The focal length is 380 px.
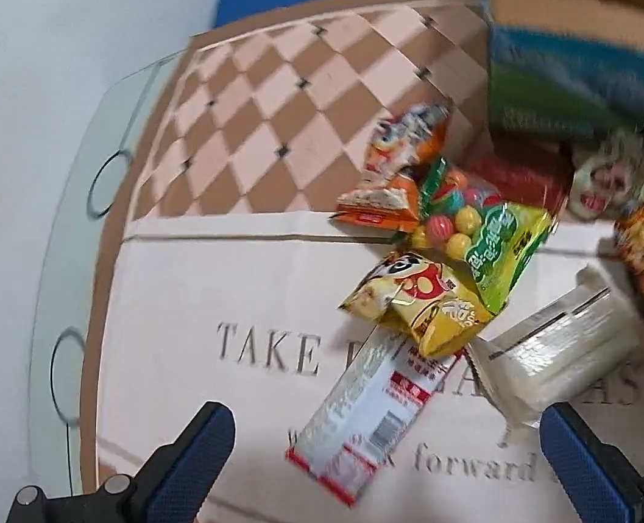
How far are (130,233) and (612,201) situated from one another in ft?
1.467

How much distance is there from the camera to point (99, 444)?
1.048ft

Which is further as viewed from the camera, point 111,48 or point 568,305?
point 111,48

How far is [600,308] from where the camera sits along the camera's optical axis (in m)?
0.171

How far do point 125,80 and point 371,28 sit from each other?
17.62 inches

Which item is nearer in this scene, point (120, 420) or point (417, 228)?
point (417, 228)

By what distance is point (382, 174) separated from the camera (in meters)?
0.241

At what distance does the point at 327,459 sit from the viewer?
0.224 metres

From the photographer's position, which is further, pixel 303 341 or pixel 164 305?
pixel 164 305

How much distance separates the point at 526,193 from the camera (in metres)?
0.223

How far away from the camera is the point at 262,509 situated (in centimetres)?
23.6

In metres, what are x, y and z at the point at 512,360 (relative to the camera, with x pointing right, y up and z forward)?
(0.105, -0.054, 0.184)

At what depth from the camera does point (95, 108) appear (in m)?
0.541

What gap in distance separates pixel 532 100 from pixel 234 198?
0.830 feet

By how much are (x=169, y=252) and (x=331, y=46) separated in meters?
0.263

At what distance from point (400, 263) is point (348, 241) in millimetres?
68

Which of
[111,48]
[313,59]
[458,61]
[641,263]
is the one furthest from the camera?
[111,48]

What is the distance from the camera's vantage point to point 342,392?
0.774 ft

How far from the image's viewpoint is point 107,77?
1.795 ft

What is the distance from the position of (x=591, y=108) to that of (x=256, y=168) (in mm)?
273

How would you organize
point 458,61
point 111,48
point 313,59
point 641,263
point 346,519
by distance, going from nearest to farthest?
point 641,263 → point 346,519 → point 458,61 → point 313,59 → point 111,48

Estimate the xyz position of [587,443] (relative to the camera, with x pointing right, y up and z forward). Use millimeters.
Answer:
(72, -50, 75)

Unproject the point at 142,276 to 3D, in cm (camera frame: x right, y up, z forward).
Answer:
(-18.3, -1.1, 35.0)
